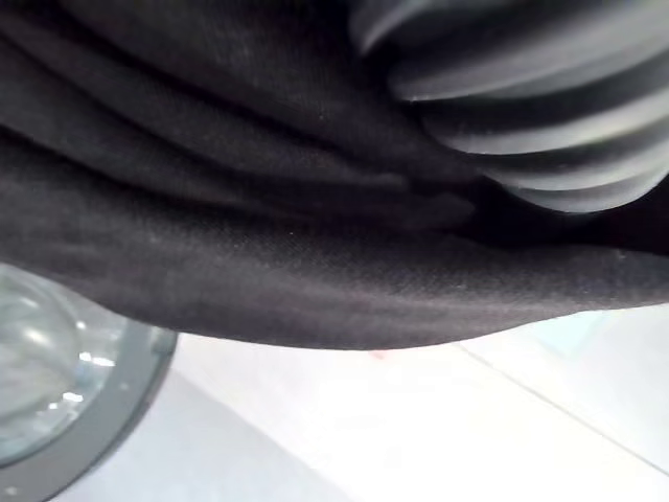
Depth estimate for point (94, 438), please. I need it in metres.
0.290 meters
Which has the larger depth value, point (95, 362) or point (571, 304)?
point (95, 362)
How far away from the viewer does point (537, 278) sit (metres)?
0.066 meters
Which is nearer in depth, point (517, 263) or point (9, 334)?
point (517, 263)
